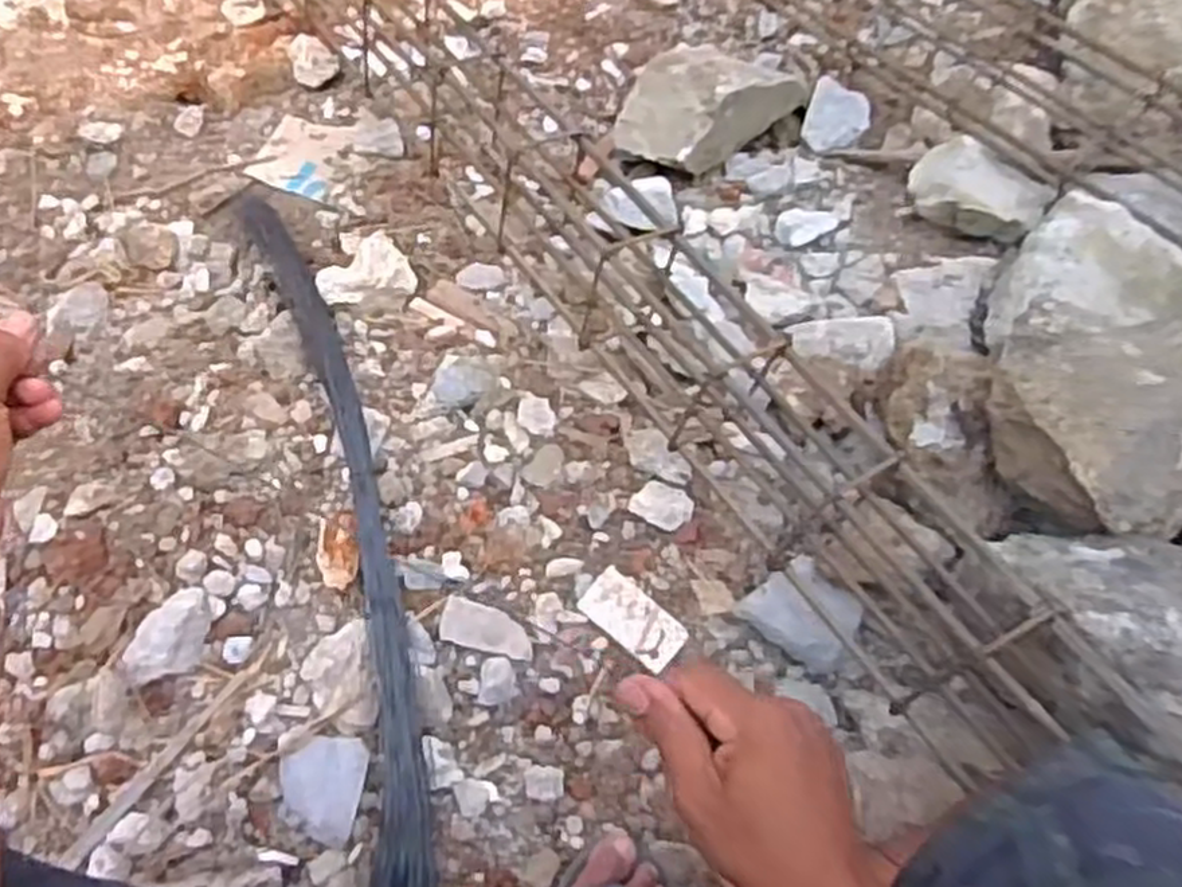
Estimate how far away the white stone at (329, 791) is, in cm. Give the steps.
Opposite edges: (327, 736), (328, 847)
Real size ≈ 9.4 cm
Apparent size = √((328 - 327)² + (847 - 736)²) = 111 px
Focal length ≈ 990 px
Depth = focal length · real size / apparent size = 990 · 9.4 / 111 = 83.8 cm
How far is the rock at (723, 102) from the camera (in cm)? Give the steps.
Opposite edges: (645, 65), (791, 114)
Real size ≈ 19.8 cm
Apparent size = √((791 - 645)² + (114 - 65)²) = 154 px
Depth = focal length · real size / apparent size = 990 · 19.8 / 154 = 127.3 cm
